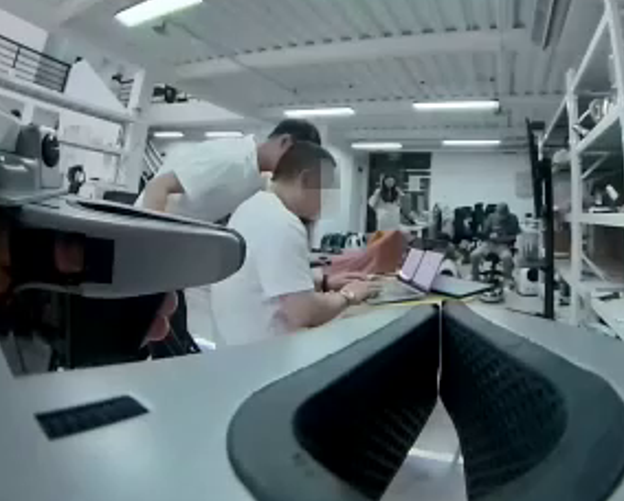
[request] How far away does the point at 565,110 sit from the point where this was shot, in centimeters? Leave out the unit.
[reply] 188.7
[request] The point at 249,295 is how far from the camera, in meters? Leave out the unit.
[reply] 1.014
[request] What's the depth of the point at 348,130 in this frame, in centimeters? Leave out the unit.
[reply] 450.2
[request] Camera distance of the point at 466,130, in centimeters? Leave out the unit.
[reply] 376.0
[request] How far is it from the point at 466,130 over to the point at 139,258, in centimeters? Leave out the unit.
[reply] 440.3
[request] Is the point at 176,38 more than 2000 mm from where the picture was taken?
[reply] yes
